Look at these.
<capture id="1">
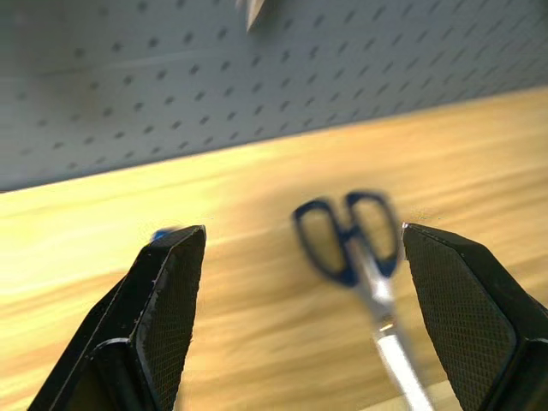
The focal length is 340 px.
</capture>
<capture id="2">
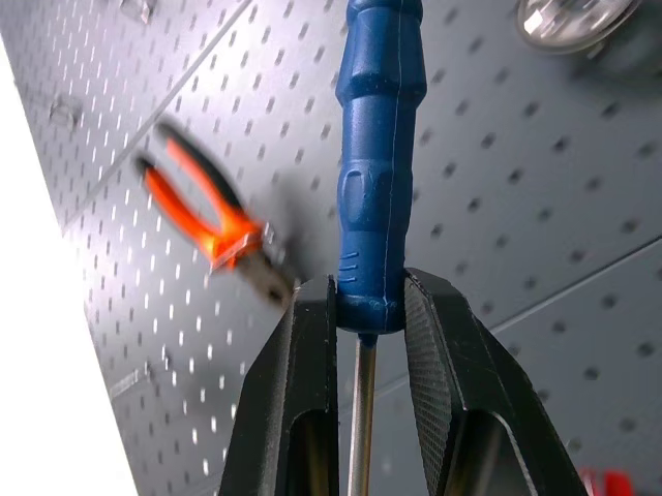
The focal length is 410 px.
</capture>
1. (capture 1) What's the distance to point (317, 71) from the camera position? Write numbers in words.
thirty-one centimetres
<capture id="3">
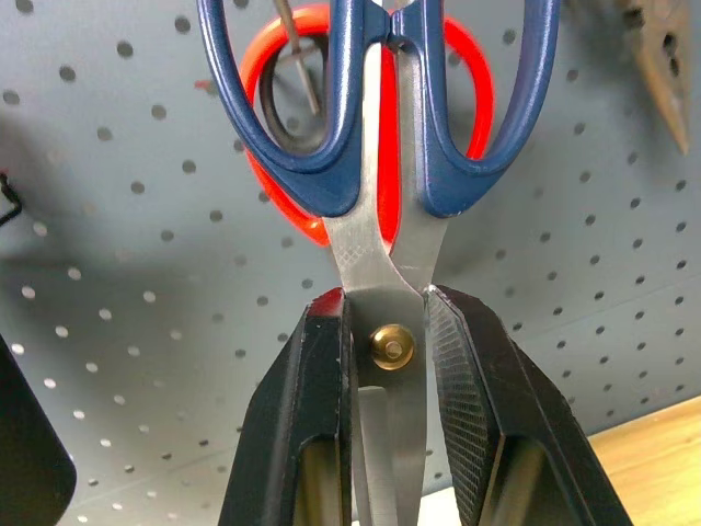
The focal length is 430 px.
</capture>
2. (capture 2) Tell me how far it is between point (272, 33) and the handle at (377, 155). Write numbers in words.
twenty-five centimetres
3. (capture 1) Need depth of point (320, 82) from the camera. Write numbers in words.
thirty-two centimetres
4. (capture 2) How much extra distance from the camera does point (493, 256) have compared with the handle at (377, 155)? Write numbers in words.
twelve centimetres
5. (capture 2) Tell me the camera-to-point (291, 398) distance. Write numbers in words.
six centimetres
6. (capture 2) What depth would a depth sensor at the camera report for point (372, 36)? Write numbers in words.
ten centimetres
